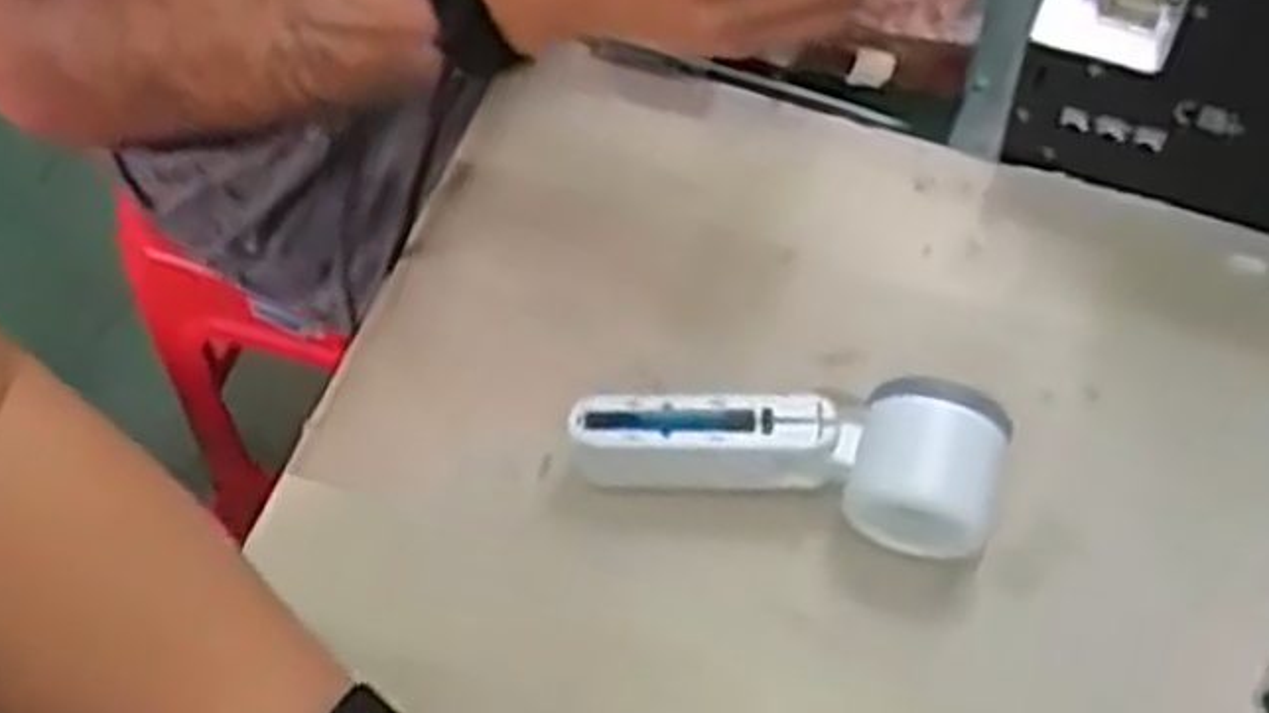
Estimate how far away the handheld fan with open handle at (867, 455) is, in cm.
55.2
